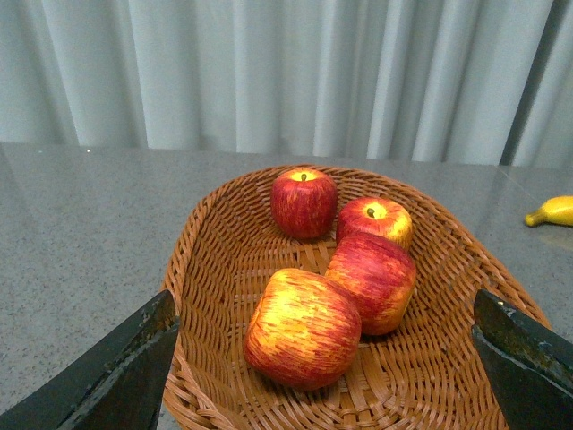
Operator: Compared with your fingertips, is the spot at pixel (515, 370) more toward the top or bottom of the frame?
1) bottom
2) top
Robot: 1
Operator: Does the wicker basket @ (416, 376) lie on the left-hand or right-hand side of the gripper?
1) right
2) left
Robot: 1
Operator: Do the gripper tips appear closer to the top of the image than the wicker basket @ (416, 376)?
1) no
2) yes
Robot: 2
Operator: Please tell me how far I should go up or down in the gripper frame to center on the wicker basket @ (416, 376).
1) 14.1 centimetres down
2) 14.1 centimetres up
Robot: 1
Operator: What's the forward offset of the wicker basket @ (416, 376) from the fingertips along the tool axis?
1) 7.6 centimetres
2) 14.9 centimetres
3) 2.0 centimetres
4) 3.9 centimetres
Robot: 1
